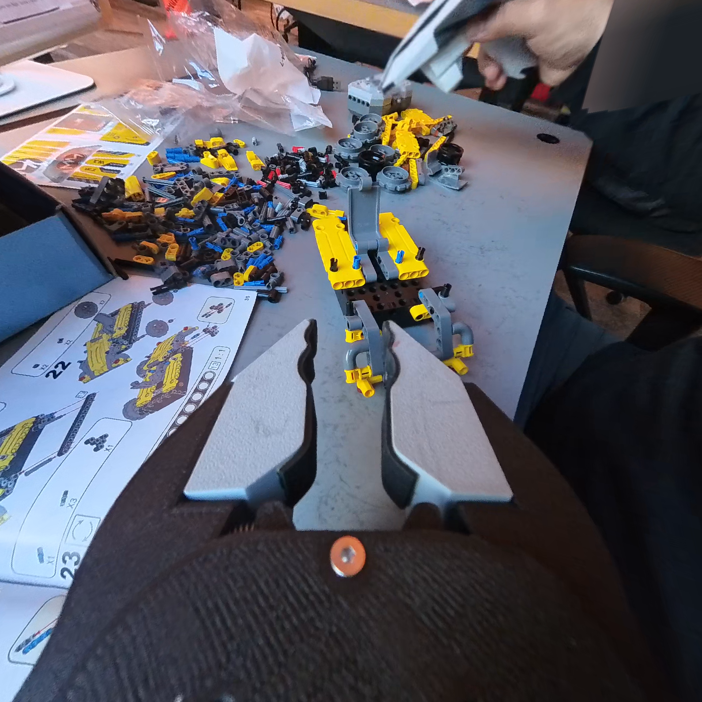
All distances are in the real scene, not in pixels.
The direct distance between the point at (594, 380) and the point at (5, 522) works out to 0.400 m.
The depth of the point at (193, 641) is 0.041 m.
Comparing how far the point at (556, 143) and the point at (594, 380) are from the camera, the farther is the point at (556, 143).
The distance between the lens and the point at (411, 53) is 0.287 m.
